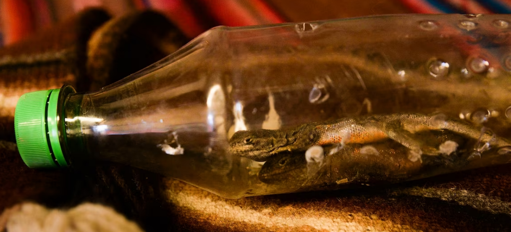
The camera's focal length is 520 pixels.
how long is the thing, the green bottle cap
Answer:
1.2 inches.
What depth does the camera see the green bottle cap at?
Answer:
8.0 inches.
